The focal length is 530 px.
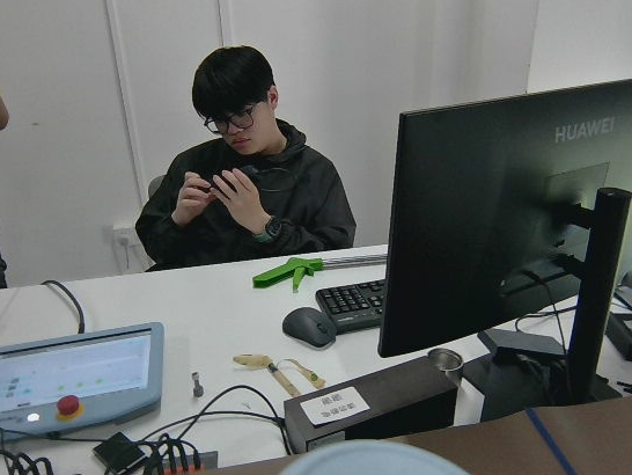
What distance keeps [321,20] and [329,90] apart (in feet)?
0.936

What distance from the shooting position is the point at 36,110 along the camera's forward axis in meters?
2.141

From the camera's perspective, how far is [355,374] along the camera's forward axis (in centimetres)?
85.4

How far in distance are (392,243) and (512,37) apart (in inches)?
59.70

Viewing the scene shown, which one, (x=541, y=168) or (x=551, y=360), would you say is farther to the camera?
(x=551, y=360)

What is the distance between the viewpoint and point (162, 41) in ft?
7.004

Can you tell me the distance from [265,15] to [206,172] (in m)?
1.041

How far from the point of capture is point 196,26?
7.016ft

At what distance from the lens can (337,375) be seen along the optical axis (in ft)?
2.795

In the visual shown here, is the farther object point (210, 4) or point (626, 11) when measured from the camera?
point (210, 4)

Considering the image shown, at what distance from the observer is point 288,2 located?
85.48 inches

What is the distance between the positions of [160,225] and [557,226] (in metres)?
0.958

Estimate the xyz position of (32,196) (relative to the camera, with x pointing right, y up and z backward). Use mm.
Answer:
(-1193, 173, -2266)

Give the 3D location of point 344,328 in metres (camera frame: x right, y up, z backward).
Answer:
(0.051, -0.164, -0.959)

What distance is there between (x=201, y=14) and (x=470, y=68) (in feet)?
3.509

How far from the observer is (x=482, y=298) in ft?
2.300

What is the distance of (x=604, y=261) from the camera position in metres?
0.652

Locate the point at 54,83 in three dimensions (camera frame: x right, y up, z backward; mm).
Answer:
(-1024, 602, -2118)

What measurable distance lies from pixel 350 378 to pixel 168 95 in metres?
1.721

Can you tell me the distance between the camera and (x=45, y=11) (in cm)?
202.0

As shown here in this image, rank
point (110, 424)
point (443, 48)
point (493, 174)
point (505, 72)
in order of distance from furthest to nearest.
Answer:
point (443, 48)
point (505, 72)
point (110, 424)
point (493, 174)

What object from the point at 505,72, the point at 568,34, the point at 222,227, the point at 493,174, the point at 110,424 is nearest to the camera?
the point at 493,174

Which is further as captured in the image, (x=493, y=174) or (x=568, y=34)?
(x=568, y=34)
